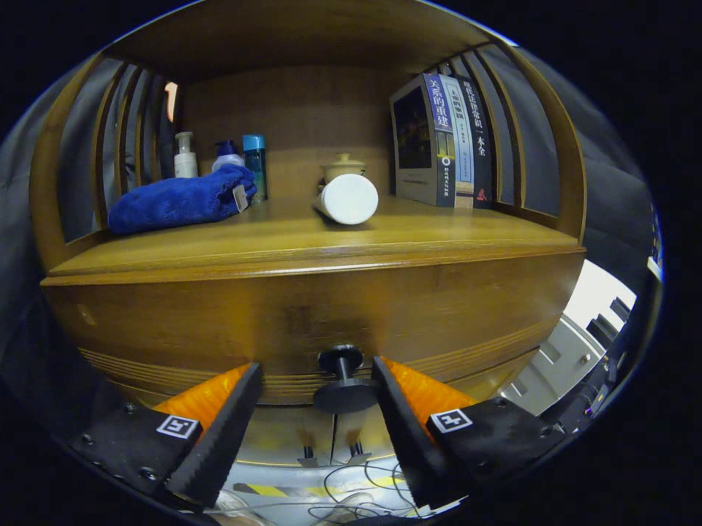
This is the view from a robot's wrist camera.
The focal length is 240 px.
Query: Estimate how far the small lidded pot seen at (343, 166) lies from the folded blue towel seen at (179, 201) in the physical scene. In millimetres, please. Leave out the unit.
Result: 263
Query: Distance between the surface at (466, 247) and the wooden countertop seen at (292, 245) please
In millimetres, please. Leave out the unit.
Result: 107
Query: Length of the straight line joining the white jar seen at (349, 199) and the surface at (325, 128) (millimetres)? Leave out the unit.
Result: 379
Query: Distance between the surface at (410, 177) and the surface at (268, 139) please
In millimetres, please. Leave out the unit.
Result: 294
Query: Quick one: depth of the folded blue towel seen at (179, 201) (millimetres)? Leave out the unit.
Result: 197
Query: Looking at this photo, is the wooden countertop seen at (292, 245) or the white jar seen at (349, 199) farther from where the picture was taken?
Result: white jar
